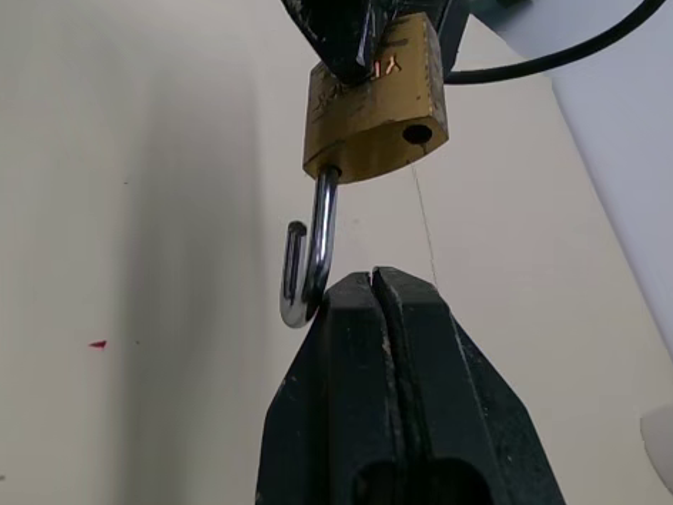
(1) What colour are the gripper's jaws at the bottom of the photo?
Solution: Black
(2) How far does the camera sit from the spot at [235, 237]? Reply in plain English.
Solution: 292 mm from the camera.
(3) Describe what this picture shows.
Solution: A brass padlock with an open silver shackle is held between dark gripper jaws above a plain pale surface with a small red mark on it.
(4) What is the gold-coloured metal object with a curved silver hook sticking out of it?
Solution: It is a padlock with its shackle open.
(5) is the spot at [121, 454] more distant from the lens than the spot at [156, 290]
Solution: No
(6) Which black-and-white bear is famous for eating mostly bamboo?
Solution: The giant panda eats mostly bamboo.
(7) Depth to the rectangular brass padlock at pixel [374, 97], please. Reply in plain English.
Solution: I'd estimate 104 mm.
